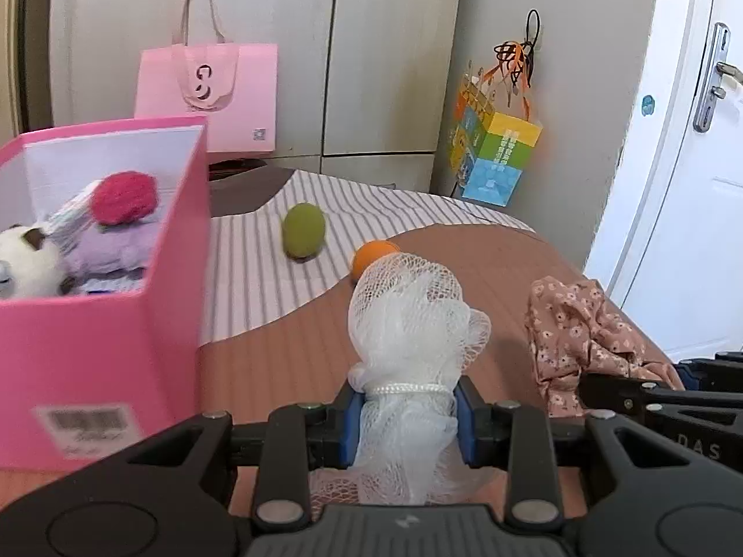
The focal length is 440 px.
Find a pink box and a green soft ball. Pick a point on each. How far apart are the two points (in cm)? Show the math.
Pink box: at (38, 383), depth ≈ 12.4 cm
Green soft ball: at (304, 223), depth ≈ 35.7 cm
Gap in the image plane ≈ 11.0 cm
Depth gap = 35.7 - 12.4 = 23.3 cm
Straight-line distance = sqrt(gap in the image plane^2 + depth gap^2) = sqrt(11.0^2 + 23.3^2) = 25.8 cm
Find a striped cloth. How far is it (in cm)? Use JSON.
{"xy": [255, 284], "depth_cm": 32.6}
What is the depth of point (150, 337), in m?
0.134
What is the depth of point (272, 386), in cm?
24.3
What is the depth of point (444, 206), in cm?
51.4
